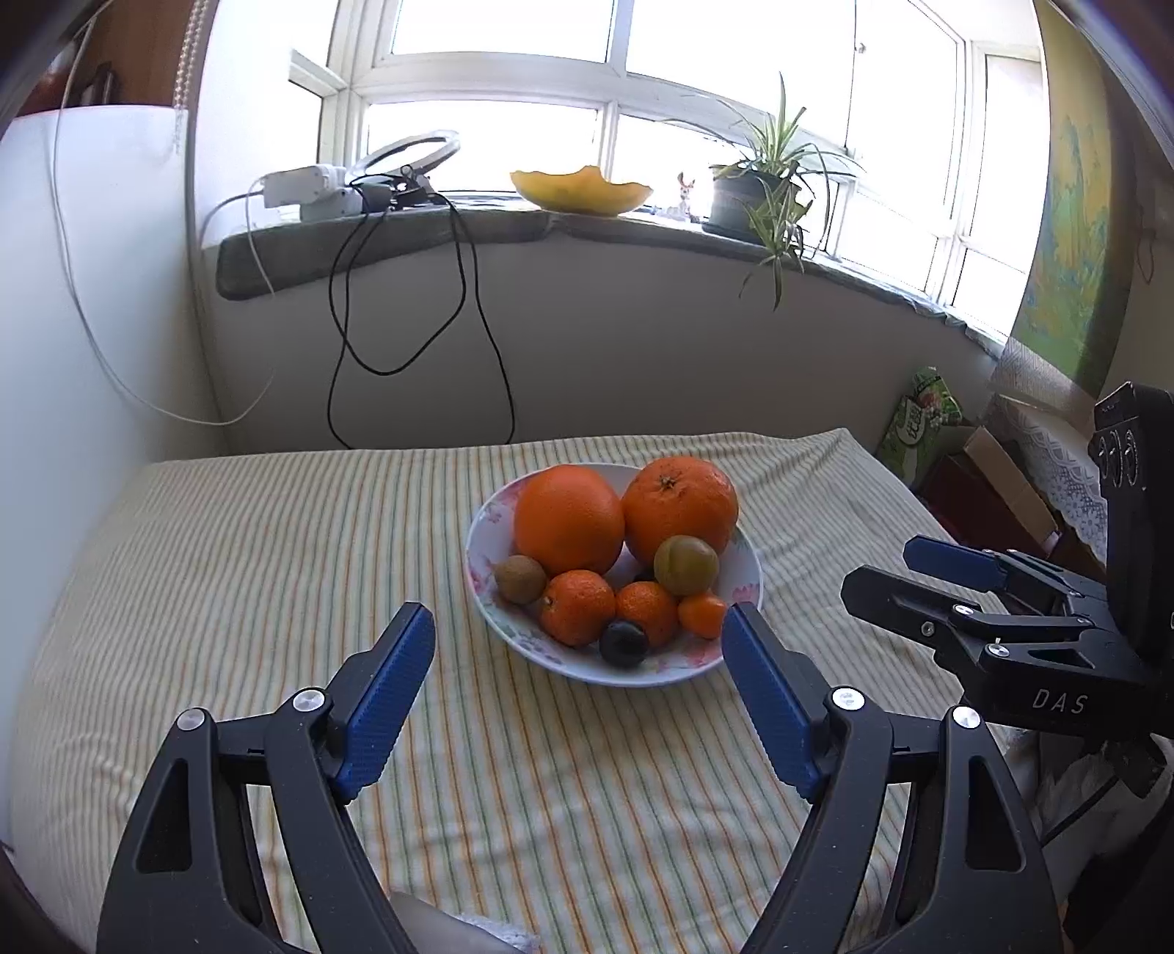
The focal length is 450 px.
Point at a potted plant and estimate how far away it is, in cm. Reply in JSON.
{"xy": [764, 191], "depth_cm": 43.7}
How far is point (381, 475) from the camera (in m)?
0.339
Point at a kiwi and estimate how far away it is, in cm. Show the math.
Pixel: (520, 578)
Edges: (506, 558), (533, 602)
Apparent size = √((533 − 506)² + (602 − 558)²) = 52 px
Actual size ≈ 2.6 cm
Depth = focal length × actual size / apparent size = 450 × 2.6 / 52 = 22.5 cm
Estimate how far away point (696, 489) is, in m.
0.250
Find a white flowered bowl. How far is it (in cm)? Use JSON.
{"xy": [485, 580], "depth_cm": 23.5}
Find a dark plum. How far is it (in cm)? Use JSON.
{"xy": [624, 643], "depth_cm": 20.2}
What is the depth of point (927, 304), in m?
0.606
